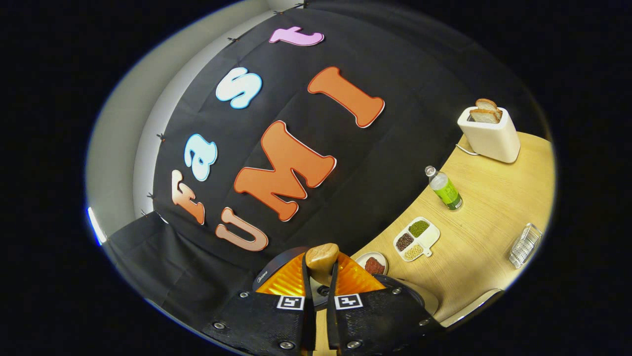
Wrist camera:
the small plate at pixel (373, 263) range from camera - 0.497 meters.
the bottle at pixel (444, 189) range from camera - 0.351 meters.
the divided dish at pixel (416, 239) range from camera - 0.428 meters.
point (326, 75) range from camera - 0.498 meters.
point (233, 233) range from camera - 0.772 meters.
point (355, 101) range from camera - 0.529 meters.
